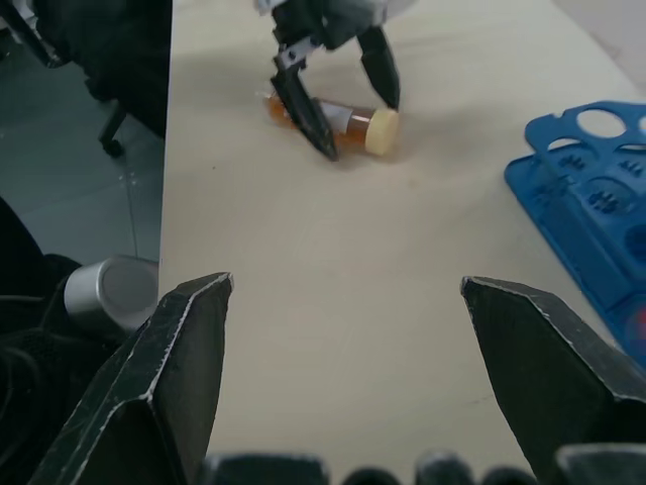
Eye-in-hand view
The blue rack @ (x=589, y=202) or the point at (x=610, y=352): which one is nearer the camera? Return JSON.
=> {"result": "point at (x=610, y=352)"}
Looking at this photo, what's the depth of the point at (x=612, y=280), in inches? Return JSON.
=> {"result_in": 8.4}
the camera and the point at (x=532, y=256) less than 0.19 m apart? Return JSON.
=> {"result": false}
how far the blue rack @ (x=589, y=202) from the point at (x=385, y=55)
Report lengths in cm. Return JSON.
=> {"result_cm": 17.6}
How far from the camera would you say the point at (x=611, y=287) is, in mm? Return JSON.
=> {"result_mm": 216}
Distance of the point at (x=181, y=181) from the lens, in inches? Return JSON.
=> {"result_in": 12.2}
